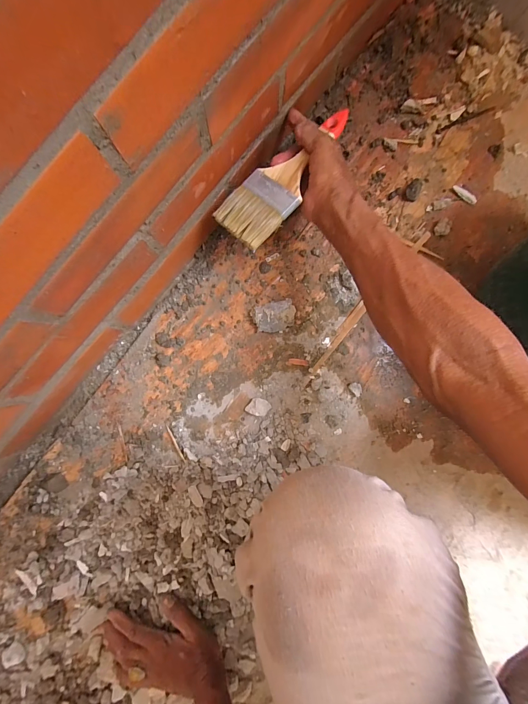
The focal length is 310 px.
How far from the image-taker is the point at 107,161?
23.4 cm

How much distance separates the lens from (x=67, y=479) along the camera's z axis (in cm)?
46.9

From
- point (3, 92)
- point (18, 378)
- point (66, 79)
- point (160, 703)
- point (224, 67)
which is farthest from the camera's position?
point (160, 703)

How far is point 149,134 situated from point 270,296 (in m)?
0.261

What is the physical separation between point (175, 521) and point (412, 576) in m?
0.390

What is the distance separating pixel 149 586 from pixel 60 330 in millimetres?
385

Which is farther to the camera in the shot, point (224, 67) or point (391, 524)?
point (224, 67)

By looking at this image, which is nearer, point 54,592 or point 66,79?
point 66,79

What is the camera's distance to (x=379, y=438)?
1.546 feet

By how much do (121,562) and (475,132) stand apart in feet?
2.753

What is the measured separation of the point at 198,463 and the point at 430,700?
35.2 centimetres

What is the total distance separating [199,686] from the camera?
15.86 inches

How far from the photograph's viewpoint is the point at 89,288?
1.091 ft

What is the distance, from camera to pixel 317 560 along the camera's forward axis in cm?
15.9

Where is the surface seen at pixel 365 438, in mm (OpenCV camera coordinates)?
(155, 132, 472)

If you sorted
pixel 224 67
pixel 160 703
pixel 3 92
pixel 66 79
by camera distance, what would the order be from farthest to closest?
pixel 160 703 > pixel 224 67 > pixel 66 79 > pixel 3 92

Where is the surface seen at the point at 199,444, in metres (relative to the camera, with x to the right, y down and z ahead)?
(-0.097, 0.139, 0.465)

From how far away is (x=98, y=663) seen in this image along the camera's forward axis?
453mm

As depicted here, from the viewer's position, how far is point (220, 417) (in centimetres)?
47.2

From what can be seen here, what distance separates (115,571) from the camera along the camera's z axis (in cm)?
45.0

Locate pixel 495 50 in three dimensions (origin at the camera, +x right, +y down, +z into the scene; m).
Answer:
(0.355, -0.461, 0.473)

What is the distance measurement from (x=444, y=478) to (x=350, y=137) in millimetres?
540

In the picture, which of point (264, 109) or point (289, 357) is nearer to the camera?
point (264, 109)
